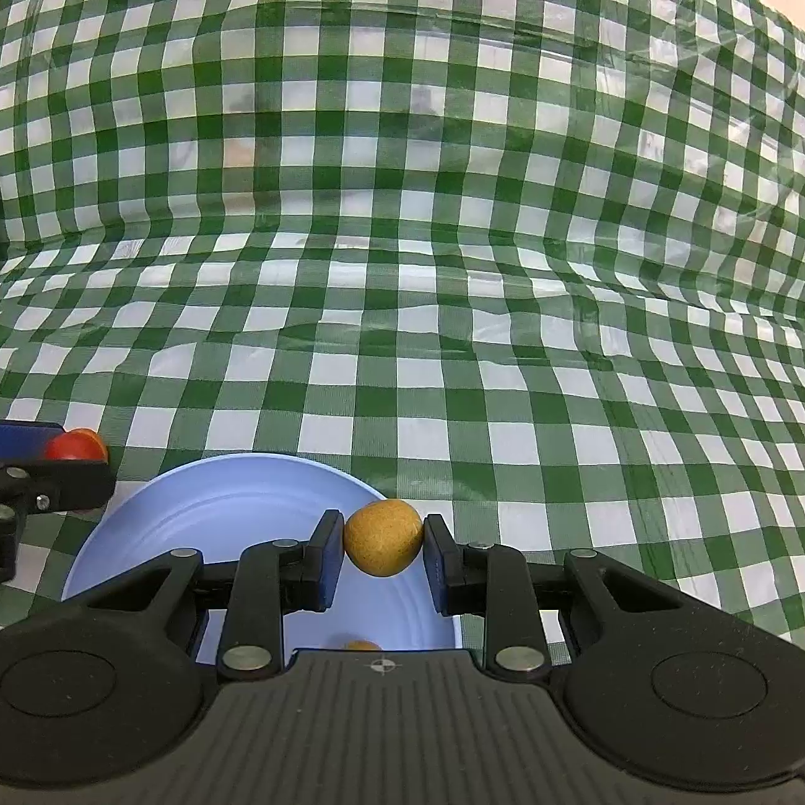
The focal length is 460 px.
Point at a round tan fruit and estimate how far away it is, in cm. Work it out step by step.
Position in the image: (384, 537)
Edge pixels: (355, 565), (413, 508)
Span in pixels = sqrt((413 - 355)^2 + (565 - 508)^2) = 81 px
Real span: about 2.4 cm
Depth = focal length * real span / span in pixels = 460 * 2.4 / 81 = 13.6 cm
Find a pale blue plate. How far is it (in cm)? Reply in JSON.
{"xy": [153, 533], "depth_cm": 23.1}
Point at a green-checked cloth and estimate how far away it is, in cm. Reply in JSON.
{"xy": [451, 347], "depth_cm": 35.4}
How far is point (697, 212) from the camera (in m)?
0.41
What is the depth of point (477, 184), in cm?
42.6
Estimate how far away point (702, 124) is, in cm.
34.8
